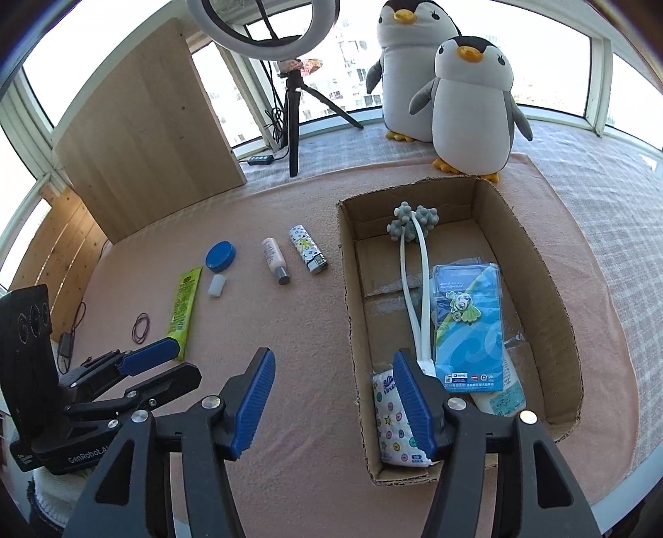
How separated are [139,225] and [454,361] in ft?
2.492

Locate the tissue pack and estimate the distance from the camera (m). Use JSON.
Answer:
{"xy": [391, 418], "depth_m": 0.163}

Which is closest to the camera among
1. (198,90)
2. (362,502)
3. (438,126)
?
(362,502)

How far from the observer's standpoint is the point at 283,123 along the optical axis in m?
0.430

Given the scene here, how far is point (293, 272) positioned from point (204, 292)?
145 millimetres

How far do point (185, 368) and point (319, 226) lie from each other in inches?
10.04

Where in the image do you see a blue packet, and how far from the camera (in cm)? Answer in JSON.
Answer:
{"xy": [468, 330], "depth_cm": 17.9}

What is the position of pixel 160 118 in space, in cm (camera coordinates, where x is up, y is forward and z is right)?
(33.6, 33.7, -34.1)

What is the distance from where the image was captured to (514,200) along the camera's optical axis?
10.87 inches

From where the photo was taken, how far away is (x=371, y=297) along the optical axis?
259 millimetres

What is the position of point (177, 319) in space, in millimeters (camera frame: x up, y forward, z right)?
(-45, 313, -219)

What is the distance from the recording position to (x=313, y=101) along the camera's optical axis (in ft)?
1.472

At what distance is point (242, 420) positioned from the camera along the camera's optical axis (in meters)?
0.071

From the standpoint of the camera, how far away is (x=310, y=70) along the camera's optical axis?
32.4cm

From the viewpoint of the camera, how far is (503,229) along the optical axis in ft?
0.703

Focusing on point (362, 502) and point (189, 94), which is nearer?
point (362, 502)

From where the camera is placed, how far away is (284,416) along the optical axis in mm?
225

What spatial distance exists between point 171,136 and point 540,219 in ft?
2.128

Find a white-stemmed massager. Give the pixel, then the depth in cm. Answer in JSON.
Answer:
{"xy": [424, 279], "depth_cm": 20.4}

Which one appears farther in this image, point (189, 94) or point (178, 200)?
point (178, 200)
